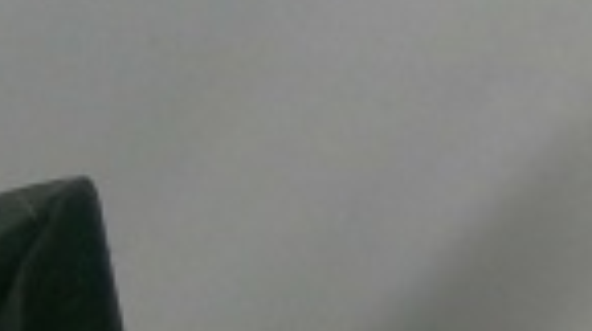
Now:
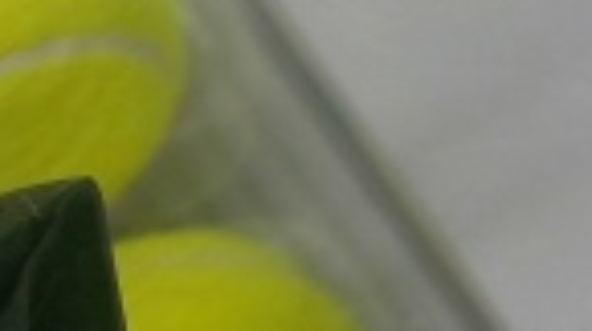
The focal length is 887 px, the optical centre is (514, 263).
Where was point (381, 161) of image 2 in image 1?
out of view
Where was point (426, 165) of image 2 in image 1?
out of view
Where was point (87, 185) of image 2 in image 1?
on the gripper
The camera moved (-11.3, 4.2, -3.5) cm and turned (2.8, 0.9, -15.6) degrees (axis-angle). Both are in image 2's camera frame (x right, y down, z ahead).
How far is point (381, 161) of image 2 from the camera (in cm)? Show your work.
Match in image 1: out of view, so can't triangulate
Estimated depth: about 19.0 cm
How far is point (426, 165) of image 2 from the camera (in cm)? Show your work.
Match in image 1: out of view, so can't triangulate
Estimated depth: about 19.1 cm
